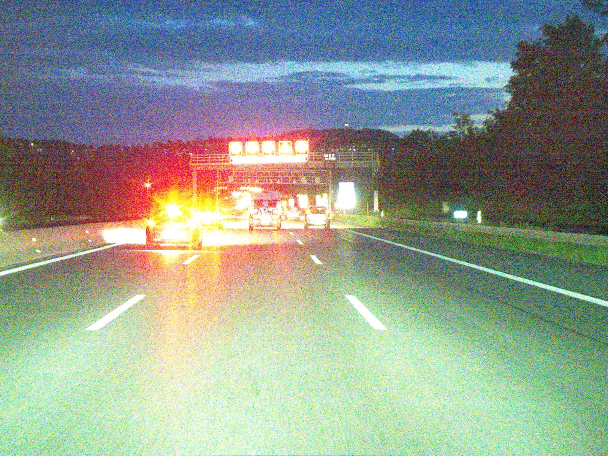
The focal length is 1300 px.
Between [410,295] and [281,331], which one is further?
[410,295]

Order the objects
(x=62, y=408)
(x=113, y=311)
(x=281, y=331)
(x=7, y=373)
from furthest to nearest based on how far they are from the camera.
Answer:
(x=113, y=311) > (x=281, y=331) > (x=7, y=373) > (x=62, y=408)

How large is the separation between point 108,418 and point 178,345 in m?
4.65

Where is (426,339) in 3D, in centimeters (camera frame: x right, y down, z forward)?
(139, 126, 1484)

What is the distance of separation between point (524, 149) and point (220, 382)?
65.9 m

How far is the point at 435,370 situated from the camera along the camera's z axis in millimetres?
12092

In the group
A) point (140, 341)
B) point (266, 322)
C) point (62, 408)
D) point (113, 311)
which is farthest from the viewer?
point (113, 311)

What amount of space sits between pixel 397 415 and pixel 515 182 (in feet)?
211

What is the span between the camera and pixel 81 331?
15284 mm

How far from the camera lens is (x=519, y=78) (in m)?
76.7

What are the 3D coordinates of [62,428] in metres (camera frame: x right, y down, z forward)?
(-1.64, 1.35, 8.83)

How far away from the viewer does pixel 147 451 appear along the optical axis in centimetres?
795

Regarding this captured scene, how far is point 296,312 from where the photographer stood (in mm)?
18420

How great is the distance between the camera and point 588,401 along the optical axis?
1028 cm

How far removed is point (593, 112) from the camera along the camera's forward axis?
177ft

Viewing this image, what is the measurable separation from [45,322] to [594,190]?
41.1 m

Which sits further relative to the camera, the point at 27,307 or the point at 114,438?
the point at 27,307

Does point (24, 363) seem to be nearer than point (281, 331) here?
Yes

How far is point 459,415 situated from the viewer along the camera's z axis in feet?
31.2

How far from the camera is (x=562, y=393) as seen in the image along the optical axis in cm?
1070

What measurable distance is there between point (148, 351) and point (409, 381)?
318cm

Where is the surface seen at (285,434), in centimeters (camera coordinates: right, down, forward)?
(-12, 137, 868)

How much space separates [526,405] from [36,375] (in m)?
4.26
